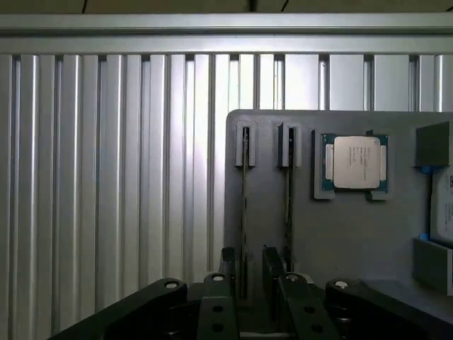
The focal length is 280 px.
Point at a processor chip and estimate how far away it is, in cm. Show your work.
Location: (356, 152)
Edge pixels: (357, 136), (357, 188)
Size in pixels = 188 - 136 = 52 px
True size ≈ 4.2 cm
Depth = focal length * true size / size in pixels = 280 * 4.2 / 52 = 22.6 cm
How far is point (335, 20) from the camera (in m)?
0.241
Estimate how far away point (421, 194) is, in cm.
23.3
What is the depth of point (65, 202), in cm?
25.0
